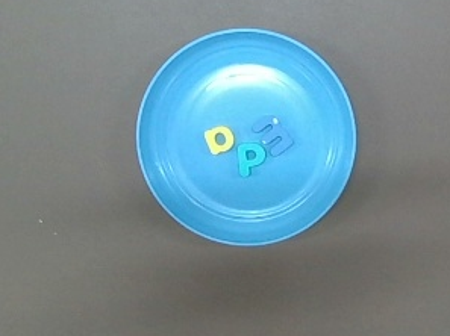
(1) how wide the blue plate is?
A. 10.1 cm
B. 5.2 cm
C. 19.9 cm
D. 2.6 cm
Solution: C. 19.9 cm
